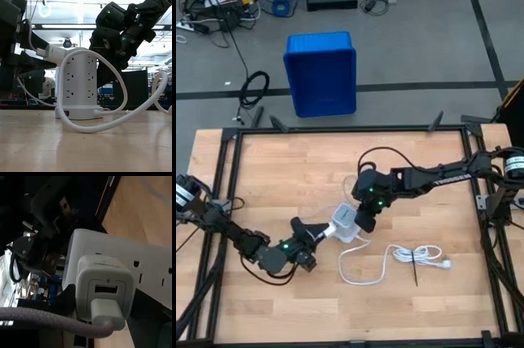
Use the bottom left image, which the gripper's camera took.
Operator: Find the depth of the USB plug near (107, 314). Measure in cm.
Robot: 6.8
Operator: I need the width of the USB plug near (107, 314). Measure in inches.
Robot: 0.5
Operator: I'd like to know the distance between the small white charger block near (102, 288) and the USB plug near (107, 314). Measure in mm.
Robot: 14
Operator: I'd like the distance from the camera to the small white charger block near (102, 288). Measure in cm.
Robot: 7.8
